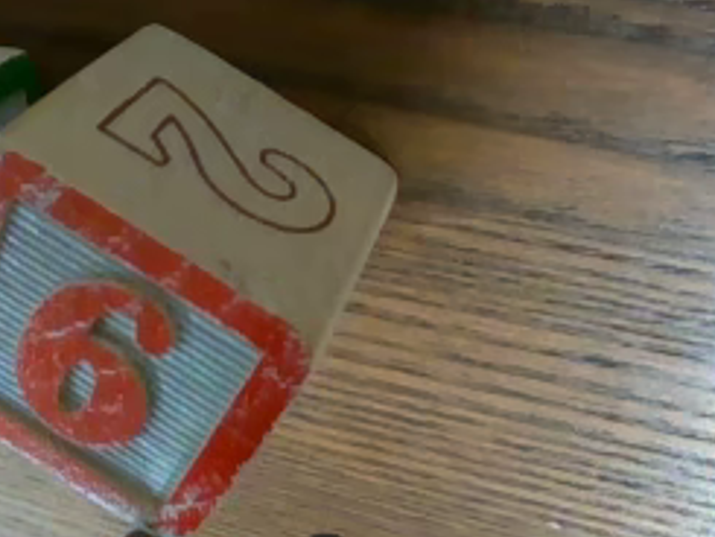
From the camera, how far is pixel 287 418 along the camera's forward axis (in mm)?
115

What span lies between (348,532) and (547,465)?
2.8 cm

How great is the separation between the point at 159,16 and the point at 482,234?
1.54 inches

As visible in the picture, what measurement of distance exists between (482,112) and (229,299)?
3.3 centimetres

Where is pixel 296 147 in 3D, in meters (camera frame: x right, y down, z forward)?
(-0.006, -0.011, 0.088)

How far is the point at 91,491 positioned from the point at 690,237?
59 mm

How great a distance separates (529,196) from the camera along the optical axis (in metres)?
0.094

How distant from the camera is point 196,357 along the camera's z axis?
73 millimetres

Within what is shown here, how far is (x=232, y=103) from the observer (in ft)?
0.289

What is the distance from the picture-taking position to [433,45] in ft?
0.289

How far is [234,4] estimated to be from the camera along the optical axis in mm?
90

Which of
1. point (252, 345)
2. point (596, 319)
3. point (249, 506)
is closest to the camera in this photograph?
point (252, 345)

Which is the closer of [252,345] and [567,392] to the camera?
[252,345]

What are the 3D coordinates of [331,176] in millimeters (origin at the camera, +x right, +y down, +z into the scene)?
(-3, -9, 88)

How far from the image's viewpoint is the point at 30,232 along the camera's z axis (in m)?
0.071

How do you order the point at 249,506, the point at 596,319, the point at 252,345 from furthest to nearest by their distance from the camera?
1. the point at 249,506
2. the point at 596,319
3. the point at 252,345

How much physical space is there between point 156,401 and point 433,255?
0.035m

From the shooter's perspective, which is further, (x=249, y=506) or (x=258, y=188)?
(x=249, y=506)

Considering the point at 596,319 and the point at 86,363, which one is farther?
the point at 596,319

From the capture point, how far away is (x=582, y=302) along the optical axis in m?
0.098

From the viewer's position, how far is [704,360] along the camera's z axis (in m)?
0.098

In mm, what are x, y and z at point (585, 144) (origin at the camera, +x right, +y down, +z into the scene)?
(20, -11, 90)

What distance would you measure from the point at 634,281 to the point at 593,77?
21 mm
